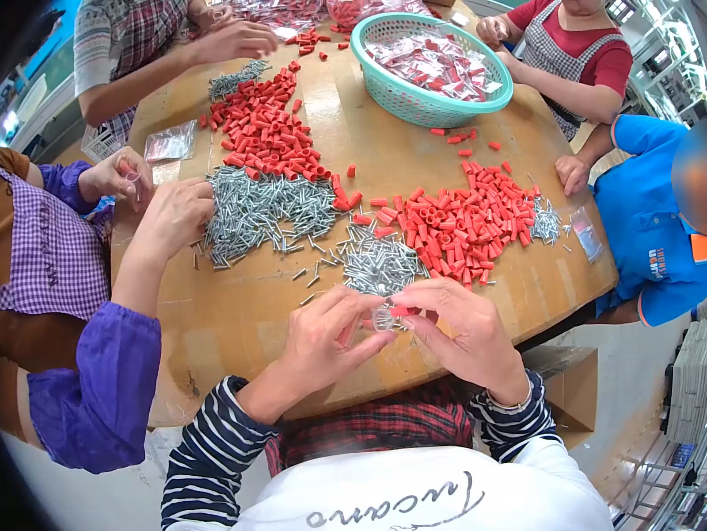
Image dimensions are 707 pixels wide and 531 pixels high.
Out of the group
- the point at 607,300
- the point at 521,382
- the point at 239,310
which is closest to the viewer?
the point at 521,382

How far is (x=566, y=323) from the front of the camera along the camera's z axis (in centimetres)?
59.1

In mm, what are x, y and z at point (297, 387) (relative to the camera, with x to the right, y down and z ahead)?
(-56, 117, 241)

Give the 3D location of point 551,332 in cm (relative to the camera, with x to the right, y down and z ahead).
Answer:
(54.1, 18.9, 59.0)

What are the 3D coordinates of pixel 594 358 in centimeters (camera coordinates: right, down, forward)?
(82.6, 33.4, 62.8)

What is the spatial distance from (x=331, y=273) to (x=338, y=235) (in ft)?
0.165

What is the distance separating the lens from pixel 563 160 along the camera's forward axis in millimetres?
402

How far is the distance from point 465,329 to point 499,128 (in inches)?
17.43

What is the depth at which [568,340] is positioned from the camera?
122.2 cm

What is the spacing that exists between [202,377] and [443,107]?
48.4 centimetres

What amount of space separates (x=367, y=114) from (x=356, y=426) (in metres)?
0.462

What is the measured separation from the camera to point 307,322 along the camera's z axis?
0.238m

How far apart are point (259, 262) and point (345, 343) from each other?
0.158 m

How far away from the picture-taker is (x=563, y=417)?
77.0 centimetres

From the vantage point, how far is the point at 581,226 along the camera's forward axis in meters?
0.401

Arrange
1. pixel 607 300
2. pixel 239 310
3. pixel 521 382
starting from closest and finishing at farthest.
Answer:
1. pixel 521 382
2. pixel 239 310
3. pixel 607 300

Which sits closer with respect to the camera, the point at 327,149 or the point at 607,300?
the point at 327,149

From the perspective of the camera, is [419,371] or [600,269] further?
[600,269]

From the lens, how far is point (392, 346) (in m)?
0.325

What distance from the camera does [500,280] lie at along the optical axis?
0.363m

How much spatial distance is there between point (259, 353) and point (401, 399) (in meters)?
0.202

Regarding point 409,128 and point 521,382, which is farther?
point 409,128

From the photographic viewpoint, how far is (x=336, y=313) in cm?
23.9
